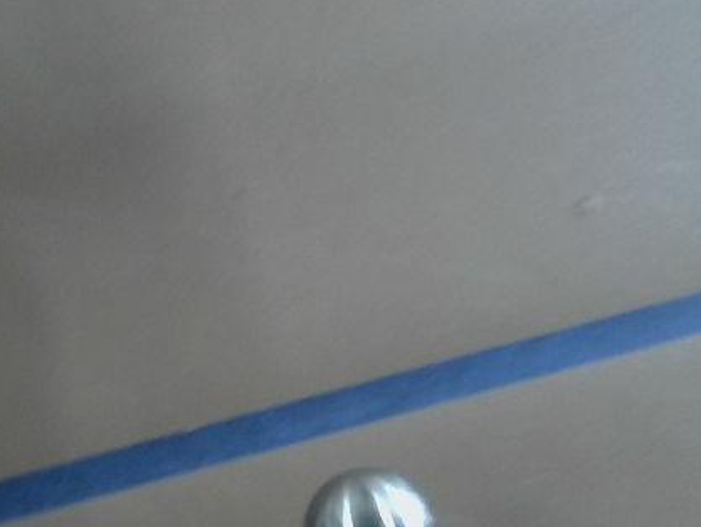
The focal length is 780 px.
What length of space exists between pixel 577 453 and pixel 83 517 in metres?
0.119

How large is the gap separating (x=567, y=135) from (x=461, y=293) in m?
0.049

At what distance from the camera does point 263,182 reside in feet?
0.645

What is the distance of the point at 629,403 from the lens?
19.2 centimetres

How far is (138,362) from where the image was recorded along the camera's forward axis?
187mm

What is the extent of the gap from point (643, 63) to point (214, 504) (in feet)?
0.507

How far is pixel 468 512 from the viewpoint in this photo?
18.5 cm

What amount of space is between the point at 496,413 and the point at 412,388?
2.1 cm

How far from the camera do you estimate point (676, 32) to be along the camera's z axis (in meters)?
0.210

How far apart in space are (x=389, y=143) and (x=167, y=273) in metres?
0.064

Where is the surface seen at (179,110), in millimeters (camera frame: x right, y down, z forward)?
(-43, -39, 199)

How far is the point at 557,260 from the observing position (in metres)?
0.197

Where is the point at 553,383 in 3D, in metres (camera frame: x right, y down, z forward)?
(0.050, 0.029, 0.192)

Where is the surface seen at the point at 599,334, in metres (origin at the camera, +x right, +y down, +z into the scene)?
(0.061, 0.018, 0.195)

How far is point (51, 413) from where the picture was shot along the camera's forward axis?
183mm

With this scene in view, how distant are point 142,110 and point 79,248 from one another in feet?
0.125

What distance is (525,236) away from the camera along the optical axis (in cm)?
19.8

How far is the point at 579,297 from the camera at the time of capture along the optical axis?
19.6cm
